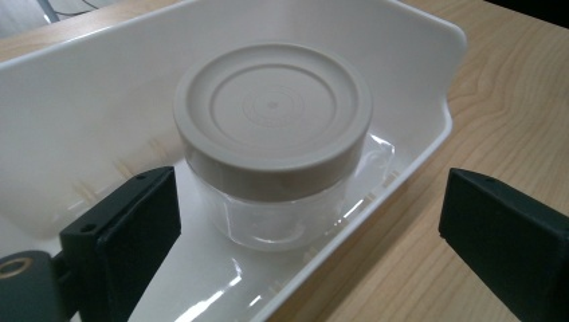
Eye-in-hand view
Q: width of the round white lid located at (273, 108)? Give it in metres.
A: Roughly 0.071 metres.
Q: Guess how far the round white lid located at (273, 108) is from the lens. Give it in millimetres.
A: Roughly 118 millimetres.
